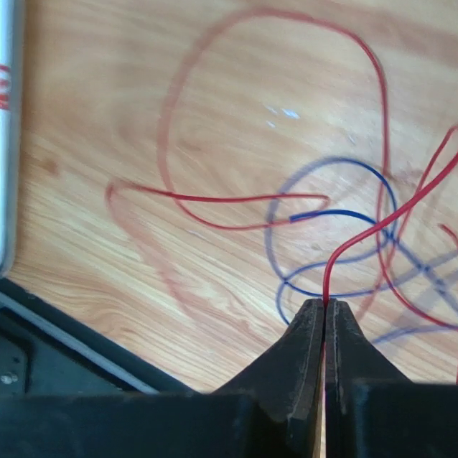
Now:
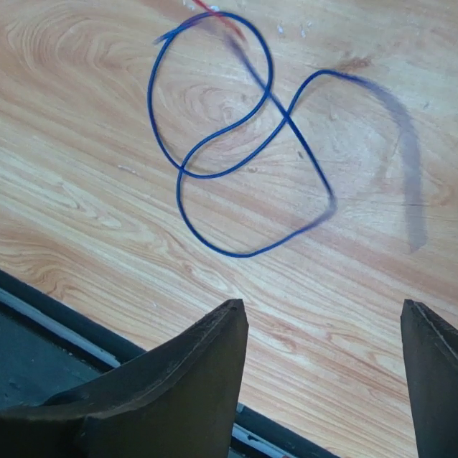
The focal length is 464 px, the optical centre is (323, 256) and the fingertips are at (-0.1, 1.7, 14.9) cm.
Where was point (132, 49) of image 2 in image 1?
[213, 136]
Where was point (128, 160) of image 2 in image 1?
[199, 227]
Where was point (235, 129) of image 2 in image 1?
[308, 217]
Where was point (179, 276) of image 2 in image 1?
[236, 329]
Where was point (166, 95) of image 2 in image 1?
[241, 177]
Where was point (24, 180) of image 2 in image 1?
[92, 233]
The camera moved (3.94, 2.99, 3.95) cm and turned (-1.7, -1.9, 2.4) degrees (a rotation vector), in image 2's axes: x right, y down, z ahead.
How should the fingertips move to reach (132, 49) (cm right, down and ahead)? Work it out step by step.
Match in image 1: (213, 136)
Lens distortion: small
With the camera's turn undone = (213, 136) rotated by (1.7, 1.9, -2.4) degrees = (223, 127)
Shift in x = 223 - 132 = 91 px
Pixels from centre = 223 - 323 = -100 px
Depth = (focal length * move right - pixels from centre * move ahead) / shift = (464 * 3.94 - (-100) * 3.95) / 91 = (1828.16 - (-395)) / 91 = 2223.16 / 91 = 24.4 cm
Right of the camera: about -10.2 cm
Down from the camera: about -11.0 cm
Offset = (right, down, depth) - fingertips = (-10.2, -11.0, 24.4) - (-0.1, 1.7, 14.9) = (-10.1, -12.7, 9.5) cm
Is that point where the fingertips would close? no
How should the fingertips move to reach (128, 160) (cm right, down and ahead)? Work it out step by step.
Match in image 1: (199, 227)
Lens distortion: small
With the camera's turn undone = (199, 227) rotated by (1.7, 1.9, -2.4) degrees = (214, 218)
Shift in x = 214 - 128 = 86 px
Pixels from centre = 214 - 323 = -109 px
Depth = (focal length * move right - pixels from centre * move ahead) / shift = (464 * 3.94 - (-109) * 3.95) / 86 = (1828.16 - (-430.55)) / 86 = 2258.71 / 86 = 26.3 cm
Right of the camera = (x - centre x) * depth / focal length = (128 - 323) * 26.3 / 464 = -11.1 cm
Down from the camera = (y - centre y) * depth / focal length = (160 - 256) * 26.3 / 464 = -5.4 cm
Offset = (right, down, depth) - fingertips = (-11.1, -5.4, 26.3) - (-0.1, 1.7, 14.9) = (-11.0, -7.1, 11.4) cm
Is that point where the fingertips would close? no
